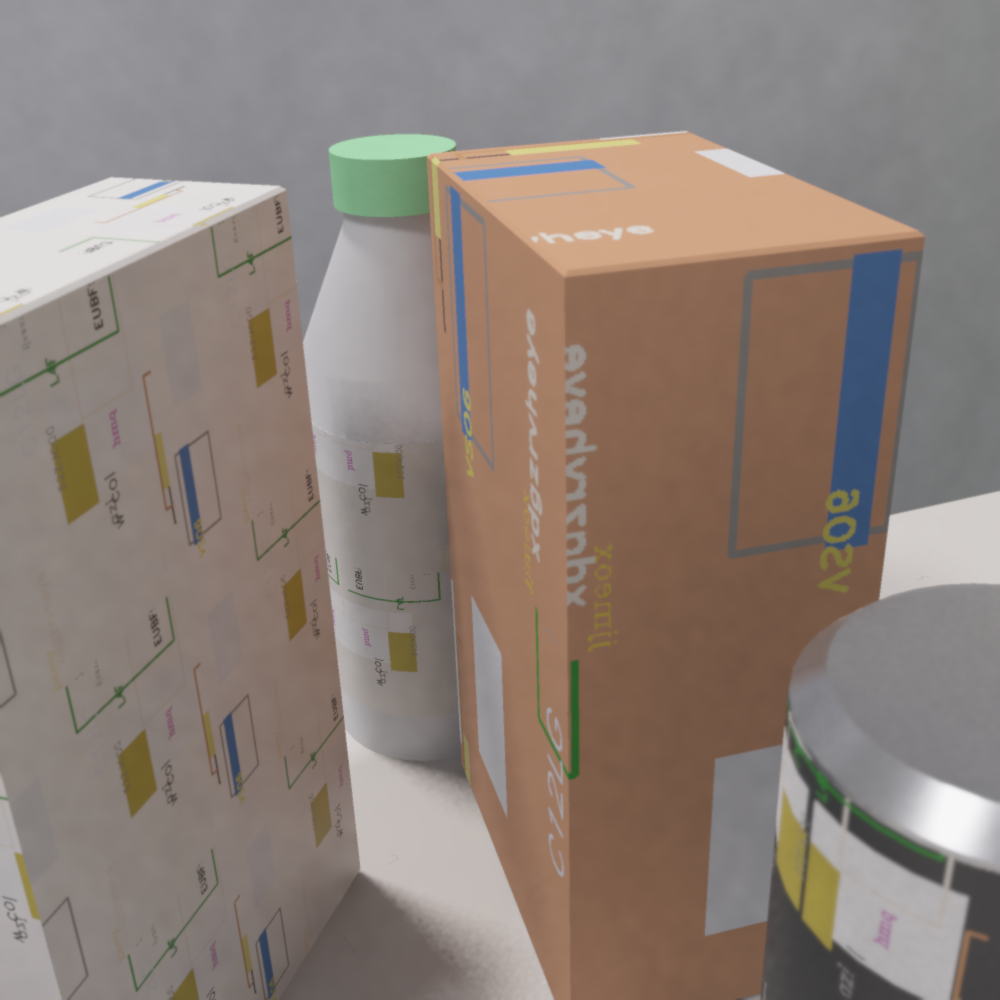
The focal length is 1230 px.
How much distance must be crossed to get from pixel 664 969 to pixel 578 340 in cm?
14.0

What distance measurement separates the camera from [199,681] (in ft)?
0.725

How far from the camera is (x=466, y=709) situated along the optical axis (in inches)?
12.52

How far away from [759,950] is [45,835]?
0.151m

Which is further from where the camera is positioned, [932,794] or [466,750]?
[466,750]

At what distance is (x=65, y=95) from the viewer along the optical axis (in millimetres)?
620

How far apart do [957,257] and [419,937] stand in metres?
0.717

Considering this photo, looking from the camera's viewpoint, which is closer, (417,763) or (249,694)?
(249,694)

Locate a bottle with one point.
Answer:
(385, 453)

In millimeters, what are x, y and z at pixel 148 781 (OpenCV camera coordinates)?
(-60, 48, 209)

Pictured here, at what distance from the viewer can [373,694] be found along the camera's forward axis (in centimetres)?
33.5

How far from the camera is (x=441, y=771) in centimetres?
33.7

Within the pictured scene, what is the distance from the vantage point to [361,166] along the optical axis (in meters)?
0.280

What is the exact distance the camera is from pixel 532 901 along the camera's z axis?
27.3 centimetres

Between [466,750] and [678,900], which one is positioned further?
[466,750]

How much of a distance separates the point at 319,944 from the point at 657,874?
8.8cm

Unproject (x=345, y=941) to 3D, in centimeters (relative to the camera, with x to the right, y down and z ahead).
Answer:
(-3.6, 10.2, 28.4)

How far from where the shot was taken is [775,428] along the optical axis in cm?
20.4
